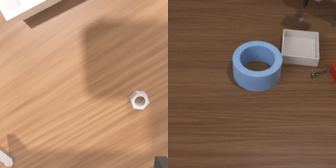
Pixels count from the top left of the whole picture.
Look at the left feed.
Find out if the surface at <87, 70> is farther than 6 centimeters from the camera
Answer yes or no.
yes
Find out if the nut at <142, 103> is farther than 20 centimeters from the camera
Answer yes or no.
no
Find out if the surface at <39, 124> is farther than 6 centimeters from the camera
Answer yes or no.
yes
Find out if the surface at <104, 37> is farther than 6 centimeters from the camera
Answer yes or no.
yes
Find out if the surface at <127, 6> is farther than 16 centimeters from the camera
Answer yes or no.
no
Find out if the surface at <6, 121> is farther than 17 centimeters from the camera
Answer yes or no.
no
